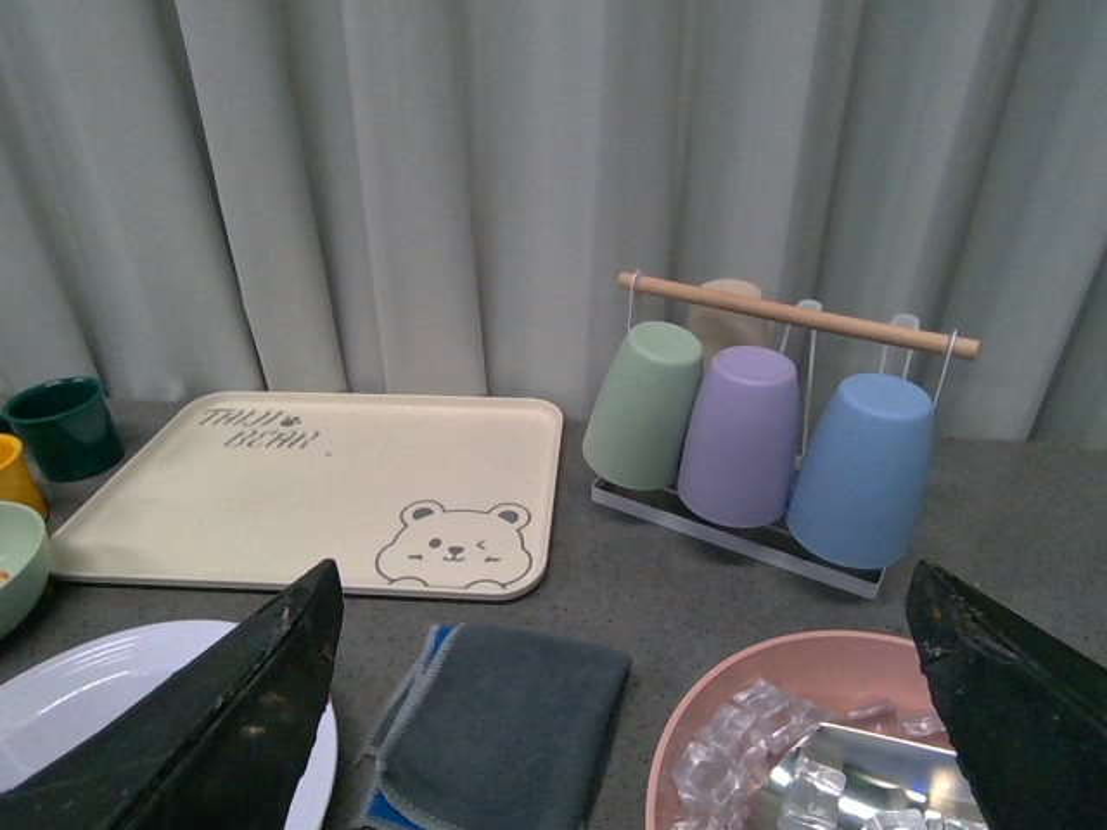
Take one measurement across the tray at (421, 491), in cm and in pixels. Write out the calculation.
True span ~ 39.1 cm
Edge pixels: (106, 483), (552, 501)
Span in pixels = sqrt((552 - 106)**2 + (501 - 483)**2) = 446 px
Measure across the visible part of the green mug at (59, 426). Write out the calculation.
True span ~ 9.7 cm
Edge pixels: (46, 382), (76, 479)
Span in pixels = sqrt((76 - 46)**2 + (479 - 382)**2) = 102 px
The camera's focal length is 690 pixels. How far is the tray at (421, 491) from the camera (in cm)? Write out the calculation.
Distance from the camera = focal length * true span / span in pixels = 690 * 39.1 / 446 = 60.5 cm
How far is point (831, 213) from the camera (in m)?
0.63
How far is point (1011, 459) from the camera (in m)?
0.64
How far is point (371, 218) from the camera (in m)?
0.59
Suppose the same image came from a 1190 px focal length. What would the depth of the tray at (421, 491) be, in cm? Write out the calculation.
Distance from the camera = focal length * true span / span in pixels = 1190 * 39.1 / 446 = 104.3 cm
